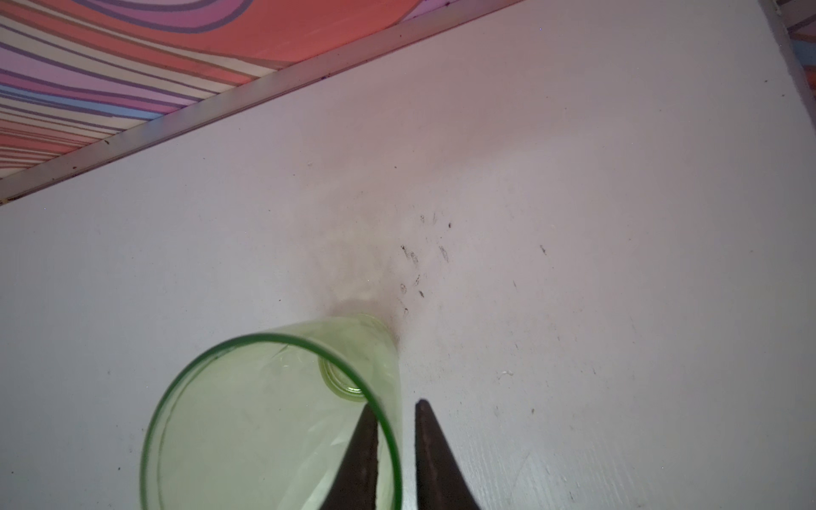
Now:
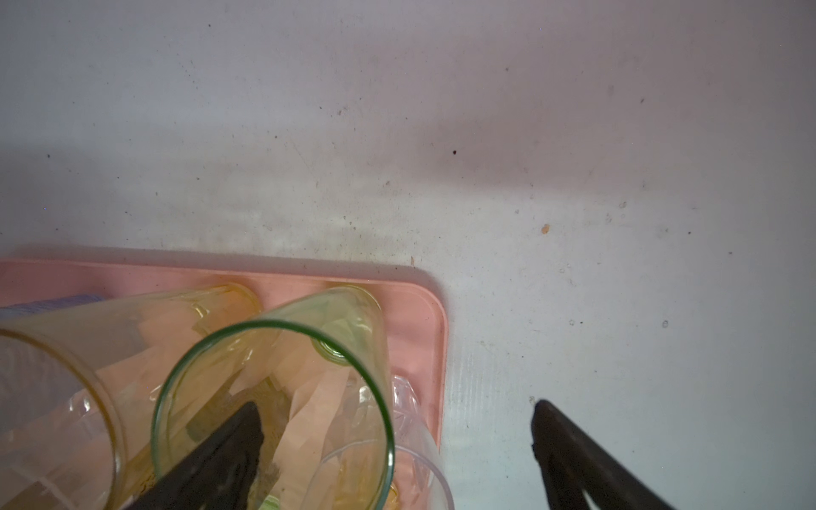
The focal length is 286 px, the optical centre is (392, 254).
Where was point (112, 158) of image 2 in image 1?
out of view
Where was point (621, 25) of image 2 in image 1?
[481, 347]
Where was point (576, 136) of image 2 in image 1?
[478, 467]
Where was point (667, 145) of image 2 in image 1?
[577, 448]
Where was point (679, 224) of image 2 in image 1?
out of view
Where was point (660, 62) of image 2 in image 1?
[534, 368]
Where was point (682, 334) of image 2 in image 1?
out of view
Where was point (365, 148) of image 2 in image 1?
out of view
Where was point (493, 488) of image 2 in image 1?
out of view
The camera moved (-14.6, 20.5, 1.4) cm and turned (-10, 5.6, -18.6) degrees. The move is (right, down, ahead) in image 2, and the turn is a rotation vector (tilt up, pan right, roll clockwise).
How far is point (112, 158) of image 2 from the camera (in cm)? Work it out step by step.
Match in image 1: out of view, so can't triangulate
Estimated depth ≈ 22.8 cm
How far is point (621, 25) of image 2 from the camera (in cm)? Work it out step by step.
Match in image 1: (481, 347)
Lens distortion: small, but non-square pixels can throw off triangulation
Estimated depth ≈ 21.6 cm
